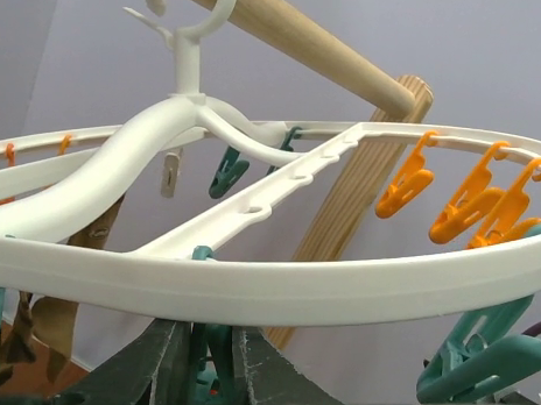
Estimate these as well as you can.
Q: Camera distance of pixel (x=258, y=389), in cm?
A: 7.6 centimeters
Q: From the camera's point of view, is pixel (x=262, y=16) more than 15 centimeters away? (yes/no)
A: yes
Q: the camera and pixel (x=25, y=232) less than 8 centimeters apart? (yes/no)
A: no
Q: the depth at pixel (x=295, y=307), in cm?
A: 11.4 centimeters
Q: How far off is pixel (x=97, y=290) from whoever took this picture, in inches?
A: 4.6 inches
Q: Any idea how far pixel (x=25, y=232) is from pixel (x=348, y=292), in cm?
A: 11.6 centimeters
